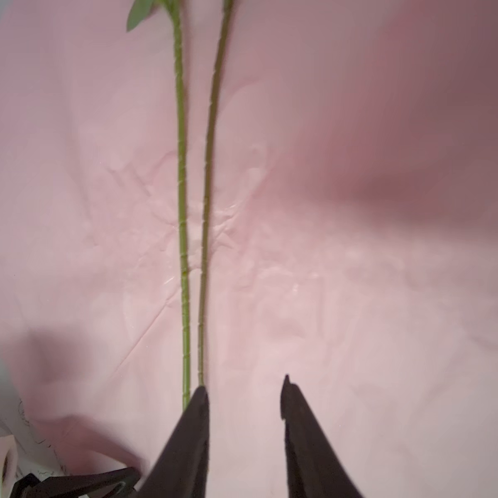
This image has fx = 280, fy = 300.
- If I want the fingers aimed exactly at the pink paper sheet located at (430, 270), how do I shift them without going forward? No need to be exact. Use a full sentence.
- To aim the arm at the pink paper sheet located at (430, 270), jog it 10 centimetres right and 1 centimetre up.
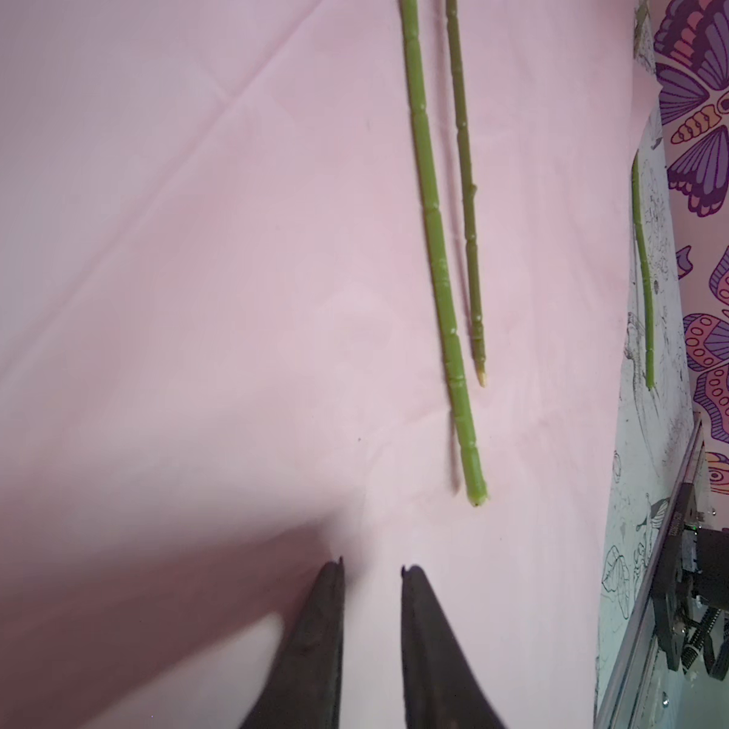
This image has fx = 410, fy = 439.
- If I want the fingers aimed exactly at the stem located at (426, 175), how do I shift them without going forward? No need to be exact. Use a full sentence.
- To aim the arm at the stem located at (426, 175), jog it 2 centimetres right and 8 centimetres up.
